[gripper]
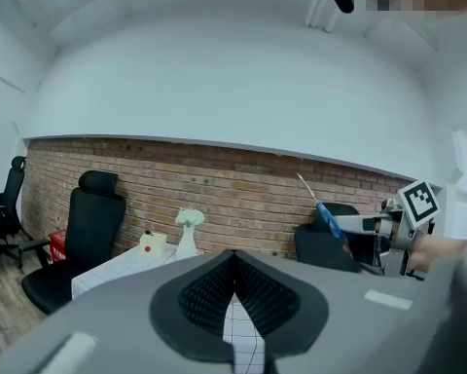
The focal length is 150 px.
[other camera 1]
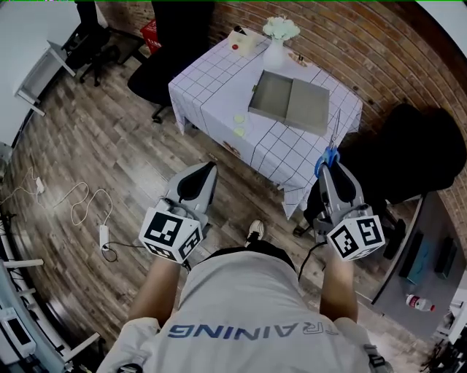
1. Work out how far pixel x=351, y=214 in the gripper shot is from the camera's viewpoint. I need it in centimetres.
77.0 cm
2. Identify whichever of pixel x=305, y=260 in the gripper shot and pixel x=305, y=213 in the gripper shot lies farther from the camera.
pixel x=305, y=213 in the gripper shot
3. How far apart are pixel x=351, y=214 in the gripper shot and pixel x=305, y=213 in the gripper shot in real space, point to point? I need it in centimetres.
29.2 cm
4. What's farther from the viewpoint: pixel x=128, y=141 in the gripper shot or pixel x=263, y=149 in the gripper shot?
pixel x=128, y=141 in the gripper shot
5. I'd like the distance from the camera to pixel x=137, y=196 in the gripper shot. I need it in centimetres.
92.8 cm
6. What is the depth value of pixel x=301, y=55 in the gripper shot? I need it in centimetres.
81.7 cm
